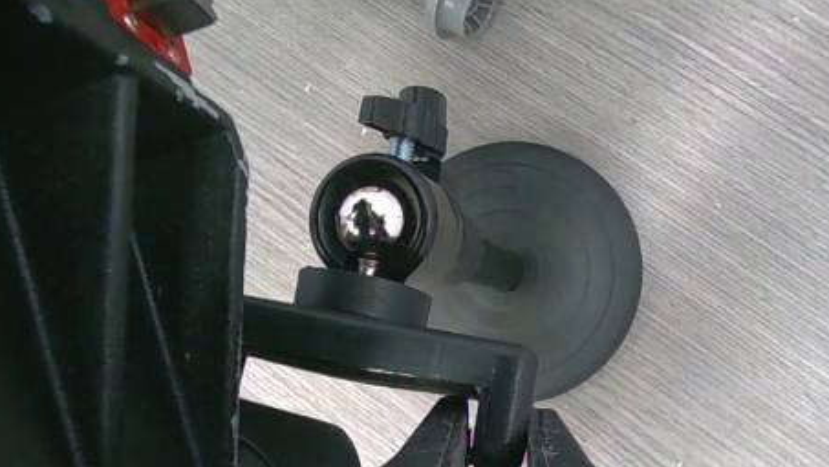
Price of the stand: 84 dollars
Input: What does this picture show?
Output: It shows a black stand with a round base and a shiny ball joint on a grey, streaked surface, with a large black part along the left side.
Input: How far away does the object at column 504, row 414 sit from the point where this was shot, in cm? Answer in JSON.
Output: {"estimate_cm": 12.6}
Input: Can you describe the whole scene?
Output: A black stand with a round base sits on a light grey surface with fine streaks, and a shiny metal ball joint with a black tightening knob is at its top. A large black part fills the left side, with a bit of red near its top. A small grey wheel-like object is partly visible at the top edge.
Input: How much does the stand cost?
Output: The stand costs 84 dollars.
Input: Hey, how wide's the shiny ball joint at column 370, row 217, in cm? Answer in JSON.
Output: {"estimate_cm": 1.3}
